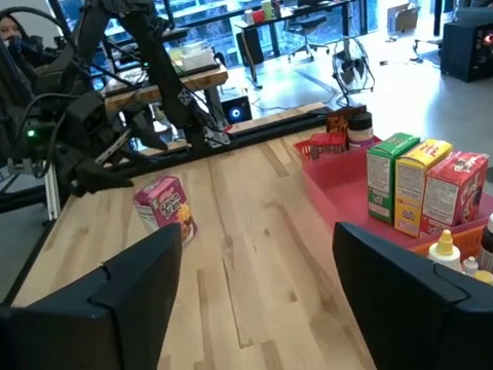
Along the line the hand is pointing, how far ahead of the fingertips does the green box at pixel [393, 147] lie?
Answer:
It's 14.4 inches.
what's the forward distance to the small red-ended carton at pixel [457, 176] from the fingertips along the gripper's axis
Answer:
I'd say 10.7 inches.
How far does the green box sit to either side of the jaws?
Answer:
Just about 8.6 inches to the right.
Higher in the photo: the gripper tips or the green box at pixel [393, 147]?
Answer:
The green box at pixel [393, 147] is higher in the photo.
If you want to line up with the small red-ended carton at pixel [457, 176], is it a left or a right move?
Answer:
Looks like right.
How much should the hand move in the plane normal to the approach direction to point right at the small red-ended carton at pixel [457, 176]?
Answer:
You'd move 10.0 inches to the right and 2.9 inches down.
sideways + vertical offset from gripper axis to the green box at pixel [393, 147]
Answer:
The sideways and vertical offset from the gripper's axis to the green box at pixel [393, 147] is 8.6 inches to the right and 2.5 inches down.
